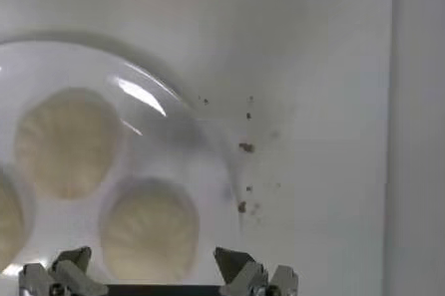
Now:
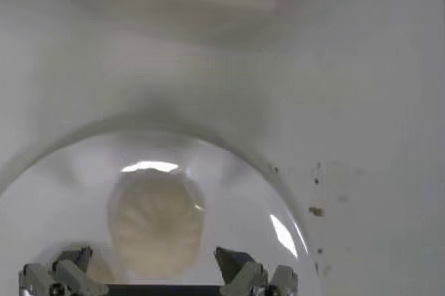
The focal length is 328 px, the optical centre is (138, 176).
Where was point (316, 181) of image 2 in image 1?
[248, 115]
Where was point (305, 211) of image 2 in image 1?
[234, 147]
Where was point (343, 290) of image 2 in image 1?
[272, 232]
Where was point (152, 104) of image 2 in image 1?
[71, 21]
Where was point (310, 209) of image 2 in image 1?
[240, 145]
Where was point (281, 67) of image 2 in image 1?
out of view
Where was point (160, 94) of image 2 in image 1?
[80, 11]
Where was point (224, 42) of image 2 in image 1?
out of view
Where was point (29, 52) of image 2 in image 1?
out of view
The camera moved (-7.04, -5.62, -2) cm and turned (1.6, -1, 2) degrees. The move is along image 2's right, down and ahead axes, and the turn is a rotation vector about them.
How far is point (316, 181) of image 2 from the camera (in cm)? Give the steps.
Match in image 1: (248, 115)
Lens distortion: small
Without the rotation = (248, 115) rotated by (-1.6, 1, -2) degrees = (252, 120)
Shift in x = 252 - 316 = -64 px
Pixels from centre = 252 - 138 = 114 px
Depth = (focal length · move right - pixels from centre · move ahead) / shift = (328 · (-7.04) - 114 · (-2)) / (-64) = (-2309.12 - (-228)) / (-64) = -2081.12 / (-64) = 32.5 cm
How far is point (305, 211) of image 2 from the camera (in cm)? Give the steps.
Match in image 1: (234, 147)
Lens distortion: small
Without the rotation = (234, 147) rotated by (-1.6, 1, -2) degrees = (239, 153)
Shift in x = 239 - 305 = -66 px
Pixels from centre = 239 - 138 = 101 px
Depth = (focal length · move right - pixels from centre · move ahead) / shift = (328 · (-7.04) - 101 · (-2)) / (-66) = (-2309.12 - (-202)) / (-66) = -2107.12 / (-66) = 31.9 cm
